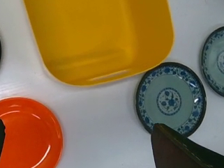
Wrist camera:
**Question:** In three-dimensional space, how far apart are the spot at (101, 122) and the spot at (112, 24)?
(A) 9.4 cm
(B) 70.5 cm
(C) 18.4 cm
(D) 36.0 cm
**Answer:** (C)

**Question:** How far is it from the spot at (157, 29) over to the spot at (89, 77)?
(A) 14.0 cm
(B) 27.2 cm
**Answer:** (A)

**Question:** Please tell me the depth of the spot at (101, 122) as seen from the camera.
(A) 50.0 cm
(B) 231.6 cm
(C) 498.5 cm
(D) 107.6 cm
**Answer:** (A)

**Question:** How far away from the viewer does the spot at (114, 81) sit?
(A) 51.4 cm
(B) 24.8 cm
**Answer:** (A)

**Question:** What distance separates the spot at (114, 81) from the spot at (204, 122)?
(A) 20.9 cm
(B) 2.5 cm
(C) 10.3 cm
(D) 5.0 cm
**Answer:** (A)

